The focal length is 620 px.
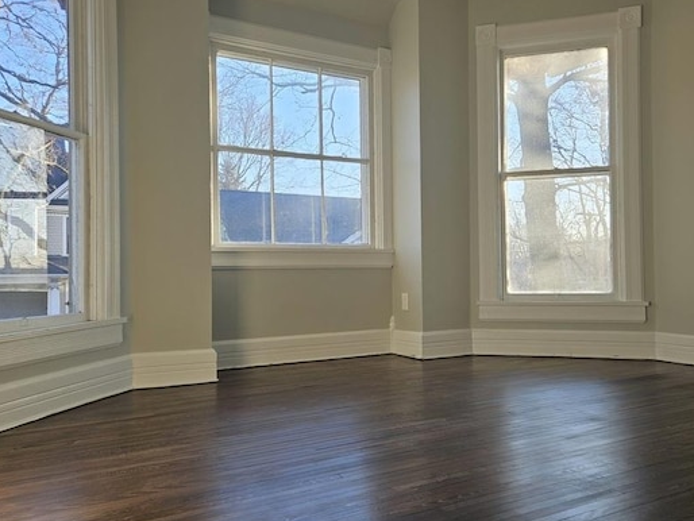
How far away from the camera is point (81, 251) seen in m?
3.06

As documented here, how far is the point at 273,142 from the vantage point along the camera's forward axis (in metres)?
4.09

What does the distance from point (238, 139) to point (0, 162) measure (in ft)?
5.15

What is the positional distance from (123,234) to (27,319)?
2.27 ft

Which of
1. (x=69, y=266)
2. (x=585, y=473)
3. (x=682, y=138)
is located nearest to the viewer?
(x=585, y=473)

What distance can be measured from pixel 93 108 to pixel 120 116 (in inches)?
6.6

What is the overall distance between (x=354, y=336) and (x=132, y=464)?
93.2 inches

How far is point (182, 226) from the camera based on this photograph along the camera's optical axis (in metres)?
3.42

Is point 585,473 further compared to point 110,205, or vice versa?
point 110,205

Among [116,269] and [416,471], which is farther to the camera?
[116,269]

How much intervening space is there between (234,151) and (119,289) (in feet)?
3.95

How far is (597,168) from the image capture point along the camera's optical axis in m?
4.13

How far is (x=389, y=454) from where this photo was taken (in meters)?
2.12

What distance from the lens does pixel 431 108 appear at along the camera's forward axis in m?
4.21

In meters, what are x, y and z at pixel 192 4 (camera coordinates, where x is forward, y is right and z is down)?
(3.44, -0.84, -1.40)

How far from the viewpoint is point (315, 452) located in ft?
7.09

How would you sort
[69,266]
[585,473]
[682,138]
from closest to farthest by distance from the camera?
[585,473] < [69,266] < [682,138]

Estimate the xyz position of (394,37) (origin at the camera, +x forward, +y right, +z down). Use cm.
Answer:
(444, 35, -161)

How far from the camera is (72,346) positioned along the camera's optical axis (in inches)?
115

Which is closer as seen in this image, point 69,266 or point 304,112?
point 69,266

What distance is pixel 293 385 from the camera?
3.35 m

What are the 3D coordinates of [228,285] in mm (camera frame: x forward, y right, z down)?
(3919, -735, 155)

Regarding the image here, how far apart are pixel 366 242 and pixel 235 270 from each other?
0.98m
